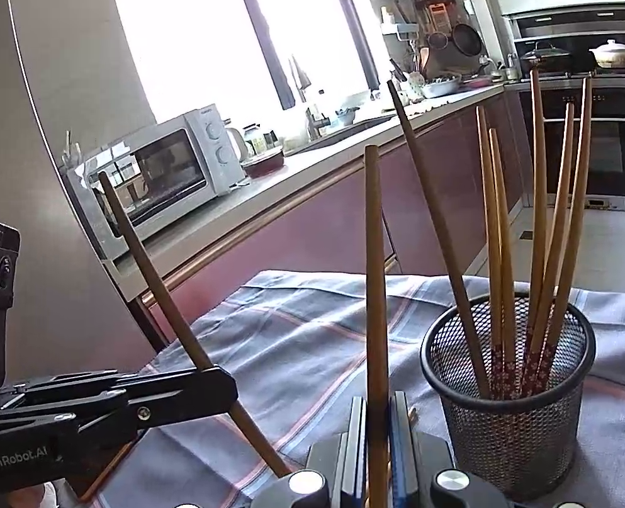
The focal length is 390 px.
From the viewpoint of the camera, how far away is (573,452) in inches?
6.52

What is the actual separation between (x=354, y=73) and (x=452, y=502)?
91.64 inches

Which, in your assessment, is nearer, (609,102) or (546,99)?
(609,102)

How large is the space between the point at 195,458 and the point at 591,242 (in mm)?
1930

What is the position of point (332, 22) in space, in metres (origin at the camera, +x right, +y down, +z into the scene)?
(0.056, -1.347, 1.952)

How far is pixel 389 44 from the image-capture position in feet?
6.600

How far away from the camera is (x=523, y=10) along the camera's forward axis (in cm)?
188.6

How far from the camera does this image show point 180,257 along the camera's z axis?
0.731 meters

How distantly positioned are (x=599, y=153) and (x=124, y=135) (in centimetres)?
220.1

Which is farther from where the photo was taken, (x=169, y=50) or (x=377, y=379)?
(x=169, y=50)

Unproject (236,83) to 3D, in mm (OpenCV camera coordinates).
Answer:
(-349, -751, 1566)

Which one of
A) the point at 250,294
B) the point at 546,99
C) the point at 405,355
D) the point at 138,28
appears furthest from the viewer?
the point at 546,99

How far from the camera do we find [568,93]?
1601 mm

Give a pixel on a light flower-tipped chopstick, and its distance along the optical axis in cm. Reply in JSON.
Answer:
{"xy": [376, 356], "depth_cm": 11.4}

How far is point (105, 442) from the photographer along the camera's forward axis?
106 millimetres

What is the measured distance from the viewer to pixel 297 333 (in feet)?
1.362

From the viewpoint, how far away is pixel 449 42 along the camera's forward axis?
220.6cm

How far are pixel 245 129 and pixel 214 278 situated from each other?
2.948 feet
